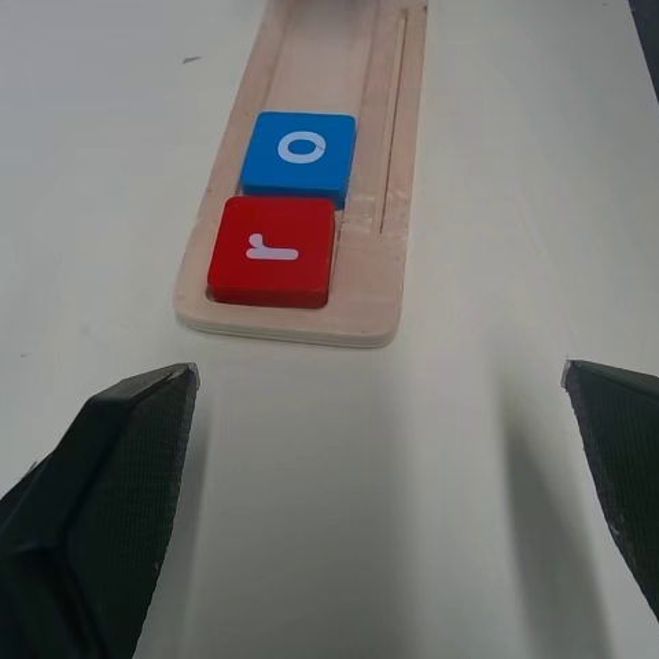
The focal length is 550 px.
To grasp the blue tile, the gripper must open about 2.8 centimetres.
